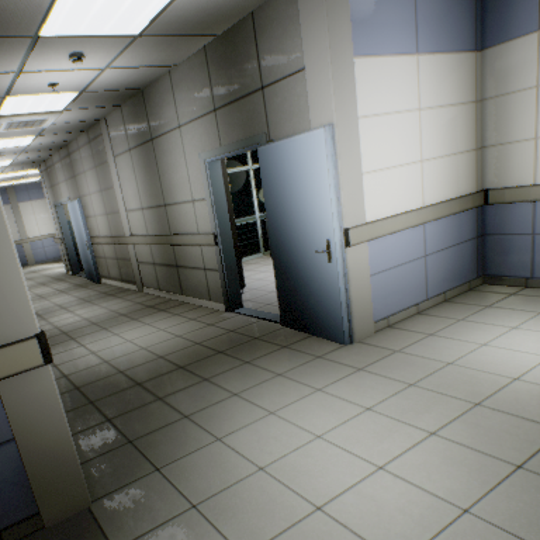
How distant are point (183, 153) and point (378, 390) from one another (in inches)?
171

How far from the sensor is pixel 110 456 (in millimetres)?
3029

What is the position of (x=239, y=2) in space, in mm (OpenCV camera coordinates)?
(-323, -2416, 4470)

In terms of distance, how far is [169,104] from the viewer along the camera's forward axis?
643 centimetres

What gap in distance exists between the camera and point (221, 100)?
552 centimetres

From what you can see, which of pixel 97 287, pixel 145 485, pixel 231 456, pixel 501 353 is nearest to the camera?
pixel 145 485

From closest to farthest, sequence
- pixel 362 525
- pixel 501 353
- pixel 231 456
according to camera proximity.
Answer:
pixel 362 525, pixel 231 456, pixel 501 353

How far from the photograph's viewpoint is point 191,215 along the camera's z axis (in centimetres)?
667

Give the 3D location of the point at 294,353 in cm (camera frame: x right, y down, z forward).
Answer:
(23, 87, 459)

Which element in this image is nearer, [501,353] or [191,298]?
[501,353]

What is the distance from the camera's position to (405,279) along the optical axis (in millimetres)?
5161

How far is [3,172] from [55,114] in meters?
7.36

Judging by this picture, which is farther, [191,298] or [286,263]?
[191,298]

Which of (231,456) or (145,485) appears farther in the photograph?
(231,456)

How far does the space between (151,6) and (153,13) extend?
16 cm

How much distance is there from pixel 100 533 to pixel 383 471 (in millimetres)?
1662

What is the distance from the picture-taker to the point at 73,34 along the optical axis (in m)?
4.21

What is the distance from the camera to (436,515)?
88.6 inches

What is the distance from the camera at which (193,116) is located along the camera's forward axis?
604 centimetres

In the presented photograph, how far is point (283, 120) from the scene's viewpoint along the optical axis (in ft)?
15.8

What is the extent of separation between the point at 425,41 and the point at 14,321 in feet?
15.4

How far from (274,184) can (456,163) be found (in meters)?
2.09

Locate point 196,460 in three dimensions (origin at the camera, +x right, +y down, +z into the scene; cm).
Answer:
(-50, 130, 289)
